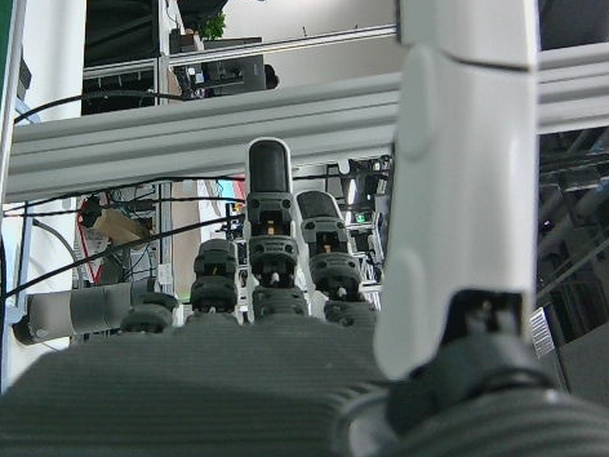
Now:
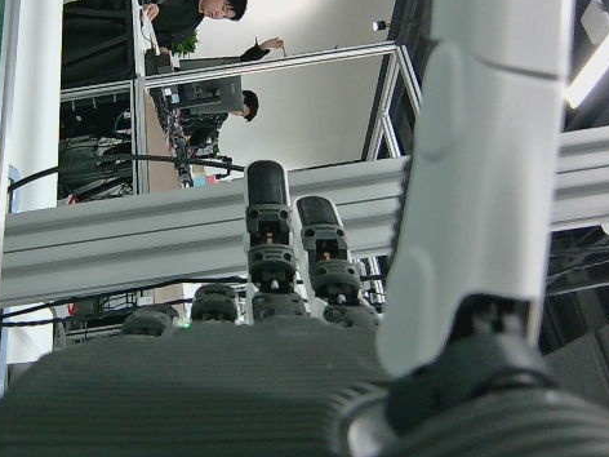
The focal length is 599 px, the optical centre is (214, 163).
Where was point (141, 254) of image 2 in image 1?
[134, 156]
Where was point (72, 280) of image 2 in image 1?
[83, 175]
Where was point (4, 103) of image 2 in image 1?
[21, 16]
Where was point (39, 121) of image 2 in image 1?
[63, 84]
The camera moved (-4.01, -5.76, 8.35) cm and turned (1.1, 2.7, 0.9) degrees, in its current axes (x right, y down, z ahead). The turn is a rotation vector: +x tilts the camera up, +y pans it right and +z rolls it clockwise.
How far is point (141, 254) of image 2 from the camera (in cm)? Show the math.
In image 1: (134, 156)
Lens distortion: small
Corrected for the turn = (134, 156) rotated by (-1.1, -2.7, -0.9) degrees = (105, 169)
Disparity in y = 169 - 254 = -85 px
Pixels from centre = 169 - 163 = 6 px
Depth = (focal length × move down - pixels from centre × move ahead) / disparity = (599 × (-5.76) - 6 × 8.35) / (-85) = (-3450.24 - 50.1) / (-85) = -3500.34 / (-85) = 41.2 cm
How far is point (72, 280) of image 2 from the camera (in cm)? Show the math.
In image 1: (83, 175)
Lens distortion: small
Corrected for the turn = (83, 175) rotated by (-1.1, -2.7, -0.9) degrees = (53, 189)
Disparity in y = 189 - 280 = -91 px
Pixels from centre = 189 - 163 = 26 px
Depth = (focal length × move down - pixels from centre × move ahead) / disparity = (599 × (-5.76) - 26 × 8.35) / (-91) = (-3450.24 - 217.1) / (-91) = -3667.34 / (-91) = 40.3 cm
